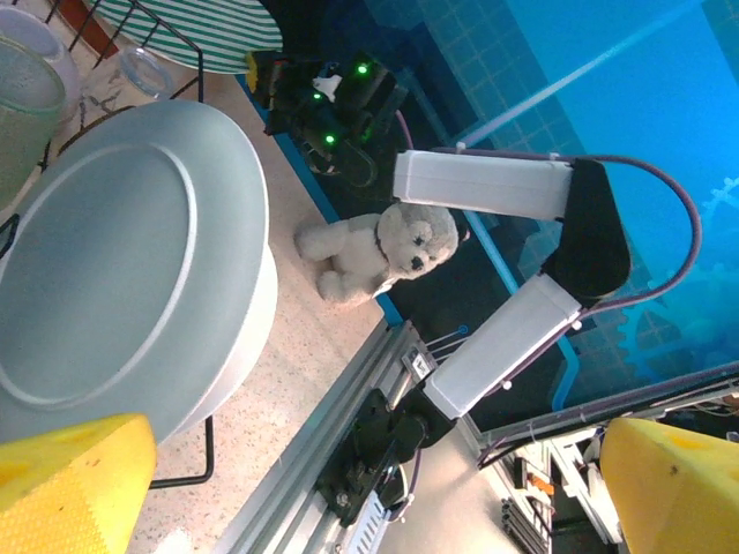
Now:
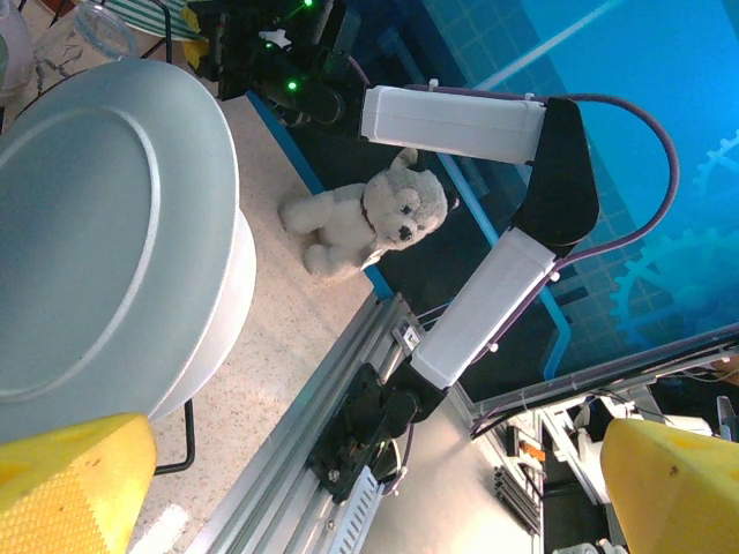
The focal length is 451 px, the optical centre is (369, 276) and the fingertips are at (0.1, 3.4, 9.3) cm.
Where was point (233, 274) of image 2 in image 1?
[257, 297]
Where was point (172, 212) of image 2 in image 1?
[208, 240]
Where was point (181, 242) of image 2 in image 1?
[215, 267]
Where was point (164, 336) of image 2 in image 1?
[195, 354]
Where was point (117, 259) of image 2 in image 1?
[155, 281]
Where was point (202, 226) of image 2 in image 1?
[234, 254]
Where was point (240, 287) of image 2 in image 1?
[263, 311]
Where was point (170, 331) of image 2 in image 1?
[200, 350]
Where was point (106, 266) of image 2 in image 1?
[145, 287]
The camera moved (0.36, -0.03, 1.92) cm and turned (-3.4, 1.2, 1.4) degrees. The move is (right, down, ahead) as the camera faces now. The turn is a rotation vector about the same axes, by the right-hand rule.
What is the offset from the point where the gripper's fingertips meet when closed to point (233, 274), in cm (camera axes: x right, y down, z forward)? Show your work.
Match in image 1: (257, 297)
Lens distortion: small
Corrected for the turn = (257, 297) rotated by (3.4, -1.2, -1.4) degrees = (247, 273)
Parallax in x = 247 − 233 = 14 px
Pixels from centre = 247 − 369 = -122 px
Depth = (focal length × move right − pixels from centre × move ahead) / parallax = (451 × 0.36 − (-122) × 1.92) / 14 = (162.36 − (-234.24)) / 14 = 396.6 / 14 = 28.3 cm
Right of the camera = (x − centre x) × depth / focal length = (233 − 369) × 28.3 / 451 = -8.5 cm
Down from the camera = (y − centre y) × depth / focal length = (274 − 276) × 28.3 / 451 = -0.1 cm
Offset = (right, down, depth) − fingertips = (-8.5, -0.1, 28.3) − (0.1, 3.4, 9.3) = (-8.6, -3.5, 19.0) cm
Between the fingers? no
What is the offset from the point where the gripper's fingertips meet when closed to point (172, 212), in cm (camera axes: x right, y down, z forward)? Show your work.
Match in image 1: (208, 240)
Lens distortion: small
Corrected for the turn = (208, 240) rotated by (3.4, -1.2, -1.4) degrees = (195, 217)
Parallax in x = 195 − 172 = 23 px
Pixels from centre = 195 − 369 = -174 px
Depth = (focal length × move right − pixels from centre × move ahead) / parallax = (451 × 0.36 − (-174) × 1.92) / 23 = (162.36 − (-334.08)) / 23 = 496.44 / 23 = 21.6 cm
Right of the camera = (x − centre x) × depth / focal length = (172 − 369) × 21.6 / 451 = -9.4 cm
Down from the camera = (y − centre y) × depth / focal length = (212 − 276) × 21.6 / 451 = -3.1 cm
Offset = (right, down, depth) − fingertips = (-9.4, -3.1, 21.6) − (0.1, 3.4, 9.3) = (-9.5, -6.5, 12.3) cm
Between the fingers? no
